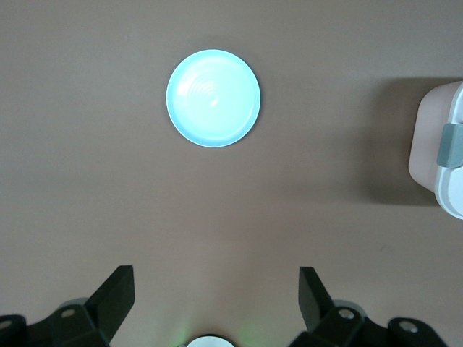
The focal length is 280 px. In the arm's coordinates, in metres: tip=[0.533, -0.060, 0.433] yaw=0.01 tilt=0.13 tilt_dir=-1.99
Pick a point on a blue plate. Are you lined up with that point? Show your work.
Blue plate: pixel (213, 95)
Spot straight below the gripper: (240, 162)
Gap right in the image ≈ -0.051 m
Gap up in the image ≈ 0.137 m
Image right, in the arm's axes = (cos(yaw), sin(yaw)) = (cos(0.01), sin(0.01)) = (1.000, 0.010)
Image up, in the arm's axes = (-sin(yaw), cos(yaw)) = (-0.010, 1.000)
Move = gap right · image right + gap up · image up = -0.051 · (1.000, 0.010) + 0.137 · (-0.010, 1.000) = (-0.052, 0.136) m
Target = tip + move = (0.533, -0.060) + (-0.052, 0.136) = (0.481, 0.076) m
Distance to move = √((-0.052)² + 0.136²) = 0.146 m
Lined up (within 0.02 m)? 0.146 ≥ 0.02, so no
